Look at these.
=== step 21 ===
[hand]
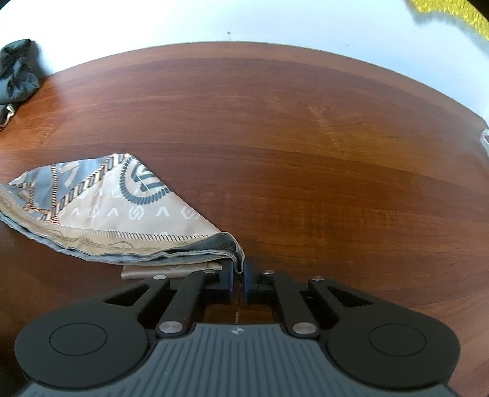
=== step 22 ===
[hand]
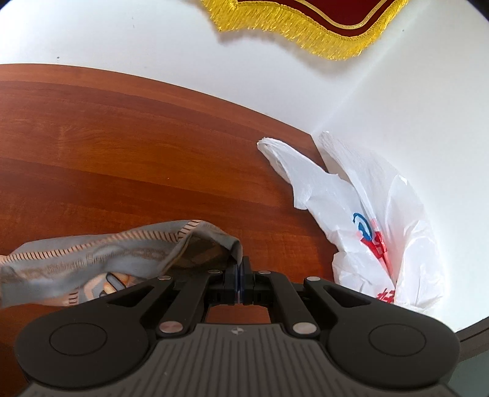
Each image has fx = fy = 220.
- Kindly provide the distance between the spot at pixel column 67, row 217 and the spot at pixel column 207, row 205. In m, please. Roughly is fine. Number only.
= 0.22
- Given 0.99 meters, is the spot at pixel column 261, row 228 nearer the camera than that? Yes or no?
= yes
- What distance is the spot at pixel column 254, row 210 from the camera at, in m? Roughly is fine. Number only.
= 0.42
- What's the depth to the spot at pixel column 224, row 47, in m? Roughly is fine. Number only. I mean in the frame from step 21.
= 0.41
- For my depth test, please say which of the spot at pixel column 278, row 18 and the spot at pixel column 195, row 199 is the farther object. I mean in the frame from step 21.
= spot at pixel column 278, row 18
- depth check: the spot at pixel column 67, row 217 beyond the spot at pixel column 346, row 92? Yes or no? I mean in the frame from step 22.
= no
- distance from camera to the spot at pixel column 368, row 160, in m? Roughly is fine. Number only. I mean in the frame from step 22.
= 0.46
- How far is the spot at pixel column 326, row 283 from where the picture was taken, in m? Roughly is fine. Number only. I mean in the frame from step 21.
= 0.09
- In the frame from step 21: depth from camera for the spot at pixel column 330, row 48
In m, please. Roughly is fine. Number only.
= 0.41
